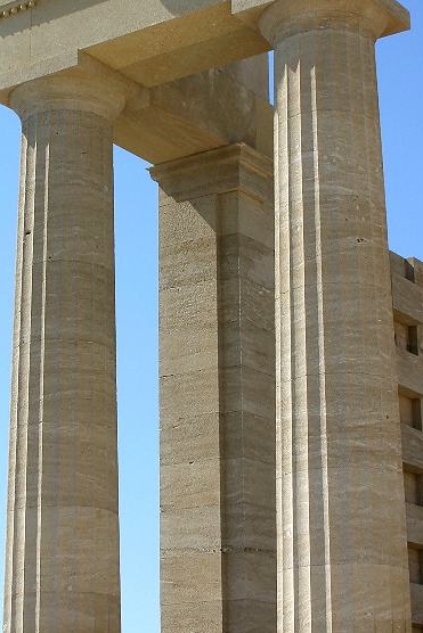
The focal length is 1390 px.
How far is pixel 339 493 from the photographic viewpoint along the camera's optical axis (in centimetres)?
2416

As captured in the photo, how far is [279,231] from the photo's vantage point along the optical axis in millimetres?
26423

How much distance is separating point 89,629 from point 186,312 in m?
9.65

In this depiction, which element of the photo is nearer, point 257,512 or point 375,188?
point 375,188

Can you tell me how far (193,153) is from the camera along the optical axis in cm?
3545

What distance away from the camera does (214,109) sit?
3524cm

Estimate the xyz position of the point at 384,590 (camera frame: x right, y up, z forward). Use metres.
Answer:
(3.00, -4.74, 23.92)

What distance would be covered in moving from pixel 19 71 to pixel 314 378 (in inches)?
441

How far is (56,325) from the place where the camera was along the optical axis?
29.2 m

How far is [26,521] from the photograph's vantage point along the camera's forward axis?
92.4 feet

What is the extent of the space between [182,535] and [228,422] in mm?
2905

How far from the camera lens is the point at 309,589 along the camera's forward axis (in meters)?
23.9

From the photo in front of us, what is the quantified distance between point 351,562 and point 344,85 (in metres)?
9.25

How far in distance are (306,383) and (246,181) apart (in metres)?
11.0

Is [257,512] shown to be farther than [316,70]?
Yes

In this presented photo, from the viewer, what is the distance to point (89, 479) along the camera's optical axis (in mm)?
28463

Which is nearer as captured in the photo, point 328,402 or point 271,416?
point 328,402

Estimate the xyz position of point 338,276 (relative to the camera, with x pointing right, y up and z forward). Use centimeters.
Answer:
(232, 74, 2546)

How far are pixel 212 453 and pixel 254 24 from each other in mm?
10355

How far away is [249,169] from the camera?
35052 mm

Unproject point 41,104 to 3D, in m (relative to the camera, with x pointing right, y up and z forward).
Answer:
(-3.81, 4.77, 31.20)
